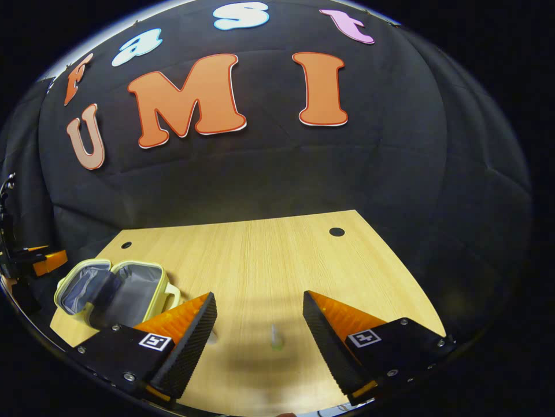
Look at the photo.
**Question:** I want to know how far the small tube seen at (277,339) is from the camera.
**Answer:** Estimated at 0.279 meters.

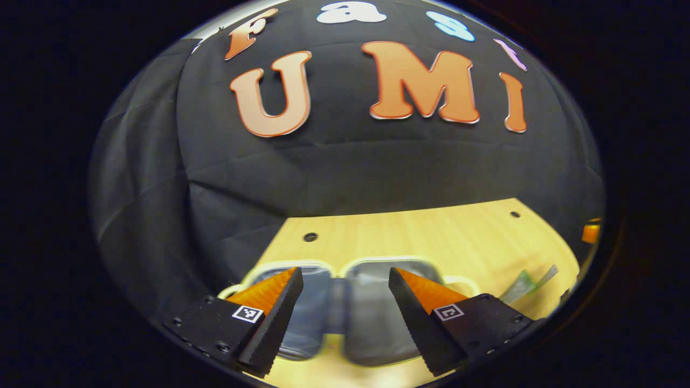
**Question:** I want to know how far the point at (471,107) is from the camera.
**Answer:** Estimated at 0.389 meters.

